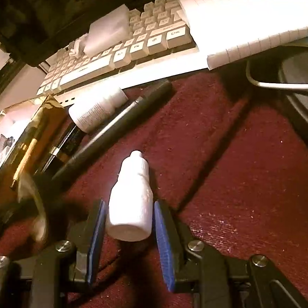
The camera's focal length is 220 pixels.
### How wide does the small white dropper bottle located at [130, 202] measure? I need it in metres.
Just about 0.025 m.

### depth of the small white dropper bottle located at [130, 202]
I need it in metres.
It's 0.113 m away.

